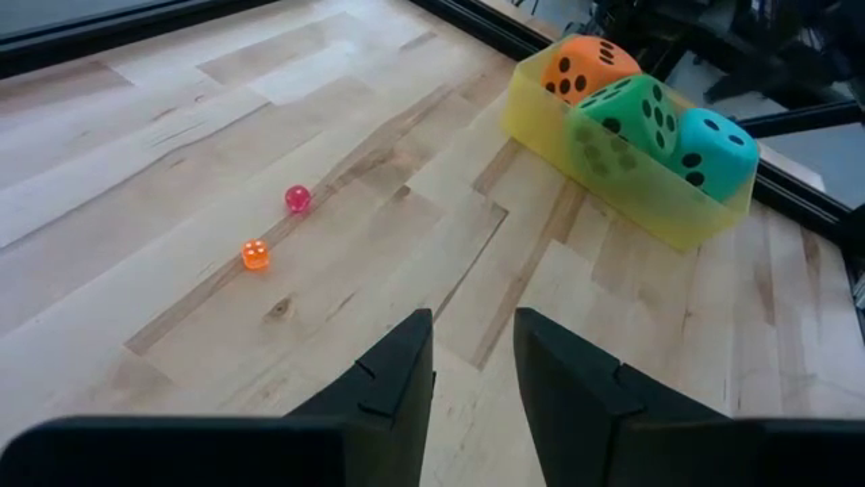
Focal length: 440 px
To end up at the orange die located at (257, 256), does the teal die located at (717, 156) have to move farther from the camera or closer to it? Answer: closer
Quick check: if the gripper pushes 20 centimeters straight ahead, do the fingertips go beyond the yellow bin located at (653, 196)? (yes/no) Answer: no
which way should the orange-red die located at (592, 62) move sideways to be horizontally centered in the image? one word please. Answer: left
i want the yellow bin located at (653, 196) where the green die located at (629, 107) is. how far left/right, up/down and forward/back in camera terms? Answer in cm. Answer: 2.8 centimeters left, 7.9 centimeters up and 1.2 centimeters back
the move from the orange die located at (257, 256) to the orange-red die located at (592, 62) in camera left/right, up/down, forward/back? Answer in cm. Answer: 27.8 centimeters right, 19.9 centimeters up and 17.4 centimeters forward
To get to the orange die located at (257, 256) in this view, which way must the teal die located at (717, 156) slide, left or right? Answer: left
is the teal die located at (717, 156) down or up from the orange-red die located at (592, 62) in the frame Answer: down
